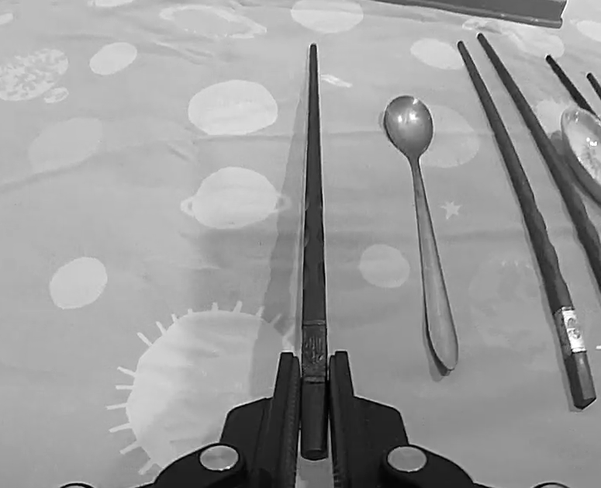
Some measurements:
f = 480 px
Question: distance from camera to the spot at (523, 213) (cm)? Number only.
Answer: 20.1

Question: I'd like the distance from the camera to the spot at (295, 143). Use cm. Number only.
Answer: 22.0

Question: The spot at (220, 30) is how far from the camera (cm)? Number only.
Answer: 27.7

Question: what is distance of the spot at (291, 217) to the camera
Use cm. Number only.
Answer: 19.3

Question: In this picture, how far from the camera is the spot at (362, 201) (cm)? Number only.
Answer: 20.1

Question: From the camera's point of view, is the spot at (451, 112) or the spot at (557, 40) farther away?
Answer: spot at (557, 40)

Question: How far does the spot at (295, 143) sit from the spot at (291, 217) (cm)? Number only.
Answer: 4.6

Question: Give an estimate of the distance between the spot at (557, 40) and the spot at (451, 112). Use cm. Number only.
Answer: 15.8

